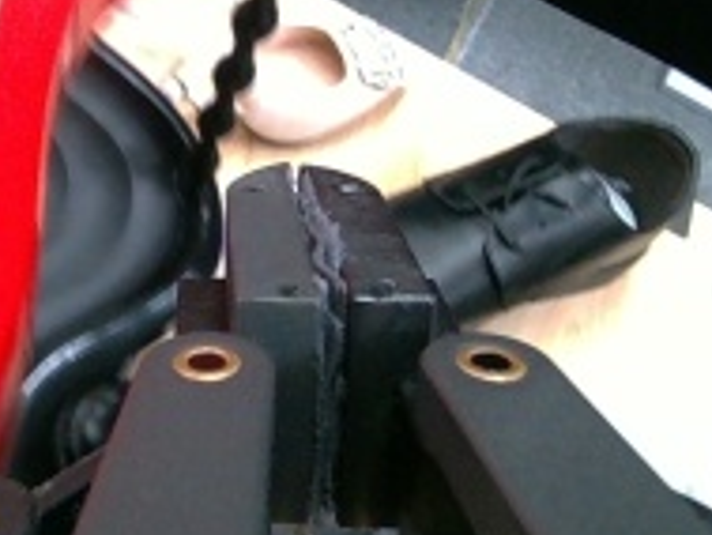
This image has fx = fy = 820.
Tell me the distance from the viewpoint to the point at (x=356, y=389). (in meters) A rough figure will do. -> 0.09 meters
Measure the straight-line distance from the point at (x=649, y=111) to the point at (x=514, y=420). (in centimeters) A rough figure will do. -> 172 centimeters
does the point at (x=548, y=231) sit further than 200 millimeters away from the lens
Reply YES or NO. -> YES
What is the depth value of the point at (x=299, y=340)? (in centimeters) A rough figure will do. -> 8 centimeters
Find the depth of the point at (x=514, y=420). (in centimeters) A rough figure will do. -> 7 centimeters
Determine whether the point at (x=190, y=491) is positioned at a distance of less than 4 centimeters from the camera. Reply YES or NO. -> NO
